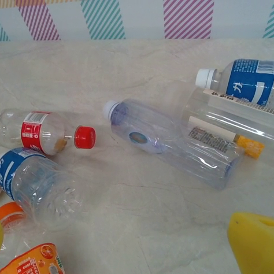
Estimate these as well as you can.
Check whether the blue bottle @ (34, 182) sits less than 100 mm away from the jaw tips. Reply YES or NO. NO
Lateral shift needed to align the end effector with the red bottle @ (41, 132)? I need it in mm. Left: 94 mm
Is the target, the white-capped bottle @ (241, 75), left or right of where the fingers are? Right
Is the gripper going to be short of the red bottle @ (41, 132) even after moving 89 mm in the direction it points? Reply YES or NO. YES
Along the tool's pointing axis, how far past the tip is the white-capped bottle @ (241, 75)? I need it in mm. 210 mm
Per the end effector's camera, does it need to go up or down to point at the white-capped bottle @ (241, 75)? Up
